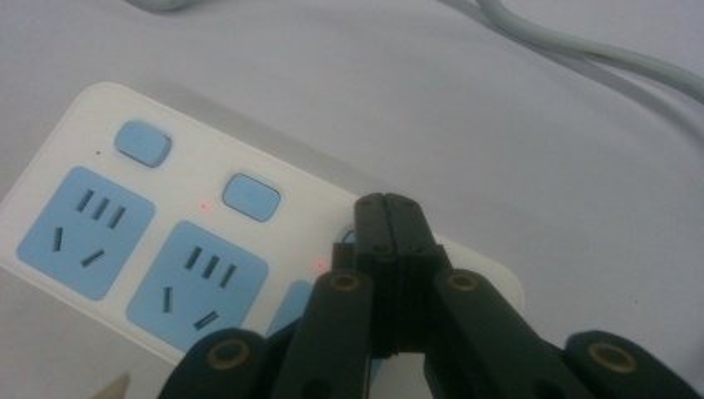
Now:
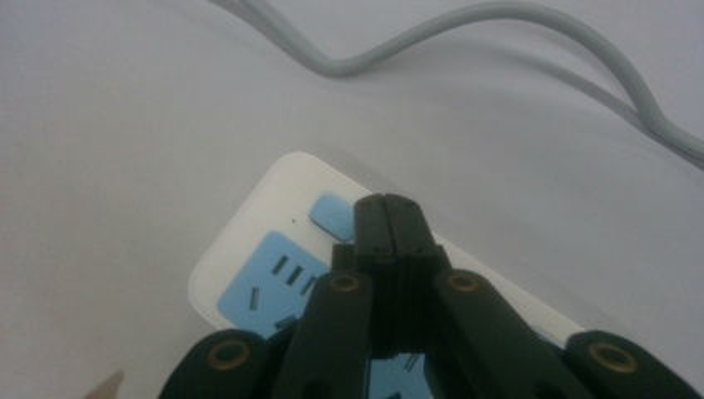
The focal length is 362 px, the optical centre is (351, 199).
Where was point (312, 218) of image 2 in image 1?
[118, 147]
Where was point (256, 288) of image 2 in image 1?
[60, 228]
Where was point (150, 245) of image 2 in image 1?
out of view
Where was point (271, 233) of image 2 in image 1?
[74, 169]
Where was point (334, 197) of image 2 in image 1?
[140, 121]
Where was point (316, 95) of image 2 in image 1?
[150, 34]
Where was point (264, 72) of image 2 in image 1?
[93, 16]
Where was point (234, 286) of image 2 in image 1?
[36, 230]
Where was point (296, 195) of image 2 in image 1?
[100, 126]
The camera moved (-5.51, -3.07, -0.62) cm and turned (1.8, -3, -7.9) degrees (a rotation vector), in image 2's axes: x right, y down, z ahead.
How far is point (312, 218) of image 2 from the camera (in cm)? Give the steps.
Match in image 1: (118, 147)
Lens distortion: small
Without the rotation = (118, 147) rotated by (-1.8, 3, 7.9) degrees = (153, 131)
Shift in x = 153 - 312 = -159 px
Pixels from centre = 153 - 351 = -198 px
Depth = (focal length × move right - pixels from centre × move ahead) / shift = (362 × (-5.51) - (-198) × (-0.62)) / (-159) = (-1994.62 - 122.76) / (-159) = -2117.38 / (-159) = 13.3 cm
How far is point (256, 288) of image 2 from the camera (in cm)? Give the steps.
Match in image 1: (60, 228)
Lens distortion: small
Without the rotation = (60, 228) rotated by (-1.8, 3, 7.9) degrees = (88, 201)
Shift in x = 88 - 256 = -168 px
Pixels from centre = 88 - 351 = -263 px
Depth = (focal length × move right - pixels from centre × move ahead) / shift = (362 × (-5.51) - (-263) × (-0.62)) / (-168) = (-1994.62 - 163.06) / (-168) = -2157.68 / (-168) = 12.8 cm
